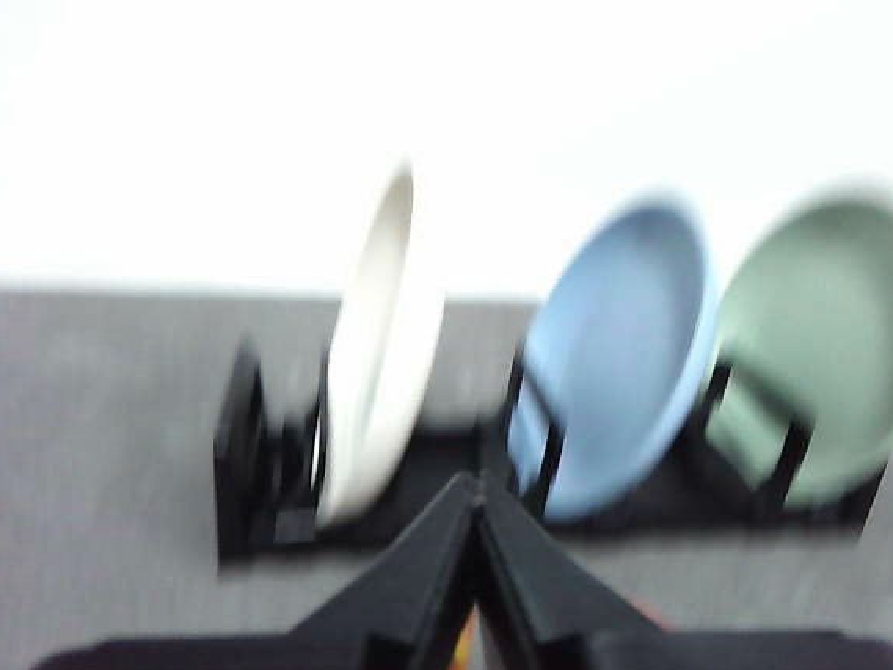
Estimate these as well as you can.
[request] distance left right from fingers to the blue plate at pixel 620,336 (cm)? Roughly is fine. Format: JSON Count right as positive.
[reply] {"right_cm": 10}
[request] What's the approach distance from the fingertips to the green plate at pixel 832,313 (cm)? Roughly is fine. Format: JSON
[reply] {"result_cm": 36}
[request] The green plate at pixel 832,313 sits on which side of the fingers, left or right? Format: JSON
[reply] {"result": "right"}
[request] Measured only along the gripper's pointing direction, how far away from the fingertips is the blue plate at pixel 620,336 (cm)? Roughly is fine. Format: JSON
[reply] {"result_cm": 34}
